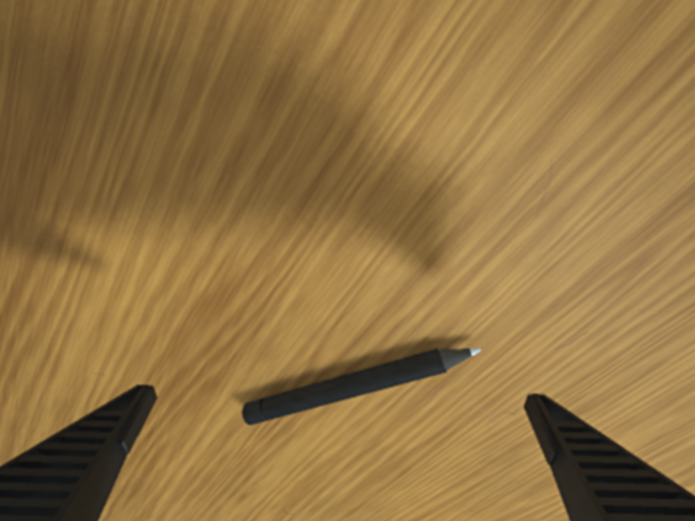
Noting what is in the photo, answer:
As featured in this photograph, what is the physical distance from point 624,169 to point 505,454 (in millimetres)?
145

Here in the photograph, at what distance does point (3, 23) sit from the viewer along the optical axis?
100 mm

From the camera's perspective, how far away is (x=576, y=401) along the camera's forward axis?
0.579 ft

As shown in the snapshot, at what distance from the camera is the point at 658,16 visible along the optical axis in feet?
0.324

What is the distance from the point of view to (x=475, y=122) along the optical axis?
0.113 metres

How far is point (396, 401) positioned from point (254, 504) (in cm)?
11.4

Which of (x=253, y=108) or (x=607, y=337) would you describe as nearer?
(x=253, y=108)

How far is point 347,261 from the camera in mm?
138

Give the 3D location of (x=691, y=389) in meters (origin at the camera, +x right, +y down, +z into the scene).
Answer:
(0.144, 0.054, 0.172)

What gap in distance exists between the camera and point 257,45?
10.2 cm

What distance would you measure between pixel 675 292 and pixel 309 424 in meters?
0.153

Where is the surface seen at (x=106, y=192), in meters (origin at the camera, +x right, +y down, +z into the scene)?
(-0.073, -0.021, 0.124)

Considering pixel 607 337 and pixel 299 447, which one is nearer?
pixel 607 337

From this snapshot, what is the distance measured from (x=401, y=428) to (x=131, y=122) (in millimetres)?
161

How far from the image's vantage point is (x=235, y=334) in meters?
0.156

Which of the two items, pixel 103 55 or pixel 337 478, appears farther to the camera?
pixel 337 478

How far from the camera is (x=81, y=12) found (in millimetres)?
99

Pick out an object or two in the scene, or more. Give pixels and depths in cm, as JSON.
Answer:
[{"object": "pen", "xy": [354, 383], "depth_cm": 15.9}]
